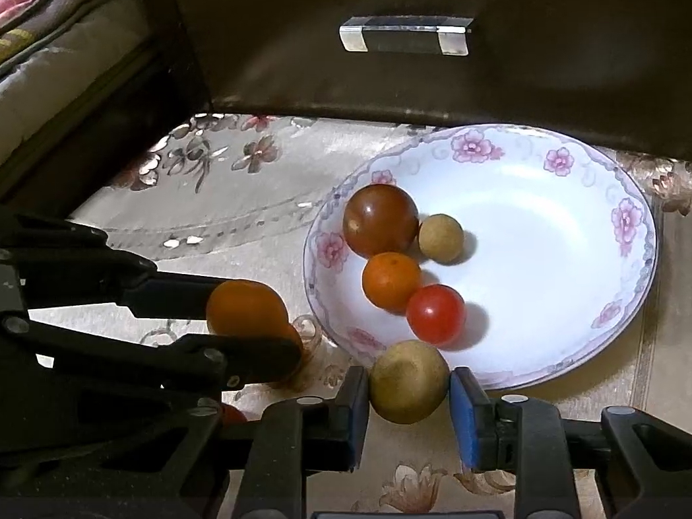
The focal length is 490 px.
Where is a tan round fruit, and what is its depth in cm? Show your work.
Location: (408, 380)
Opposite edges: (409, 340), (409, 424)
Size in the image = 424 − 340 = 84 px
Real size ≈ 2.4 cm
Depth = focal length × real size ÷ size in the image = 490 × 2.4 ÷ 84 = 14.0 cm
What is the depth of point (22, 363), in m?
0.086
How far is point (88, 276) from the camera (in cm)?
14.8
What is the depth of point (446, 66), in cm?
31.4
